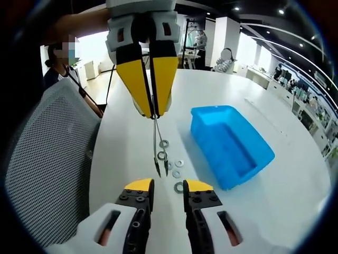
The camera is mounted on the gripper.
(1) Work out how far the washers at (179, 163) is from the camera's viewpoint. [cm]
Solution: around 18.8cm
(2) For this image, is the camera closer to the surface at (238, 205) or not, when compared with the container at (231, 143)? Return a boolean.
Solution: true
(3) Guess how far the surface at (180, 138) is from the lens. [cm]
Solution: around 23.3cm
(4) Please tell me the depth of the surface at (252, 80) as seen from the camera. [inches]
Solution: around 91.5in
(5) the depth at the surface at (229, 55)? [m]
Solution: around 1.594m
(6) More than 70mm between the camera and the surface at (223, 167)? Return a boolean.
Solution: true
